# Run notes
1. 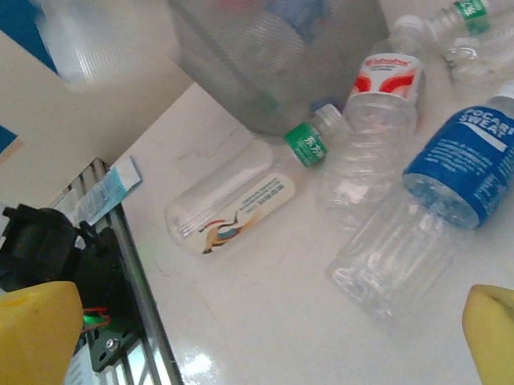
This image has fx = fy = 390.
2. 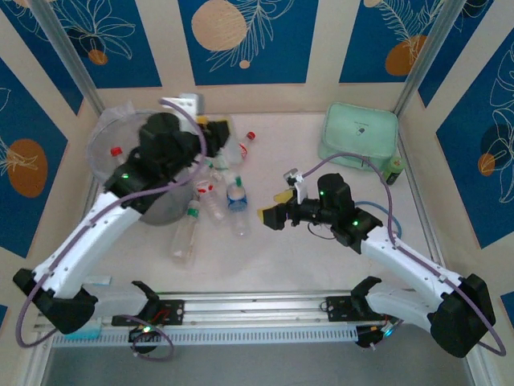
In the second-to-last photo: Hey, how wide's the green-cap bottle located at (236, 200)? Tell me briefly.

Looks like 6.9 cm.

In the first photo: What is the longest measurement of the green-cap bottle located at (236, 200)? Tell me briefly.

My estimate is 19.9 cm.

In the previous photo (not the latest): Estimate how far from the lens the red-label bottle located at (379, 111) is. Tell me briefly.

That's 33.3 cm.

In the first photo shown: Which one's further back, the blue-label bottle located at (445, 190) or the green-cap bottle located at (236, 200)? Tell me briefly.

The green-cap bottle is the more distant one.

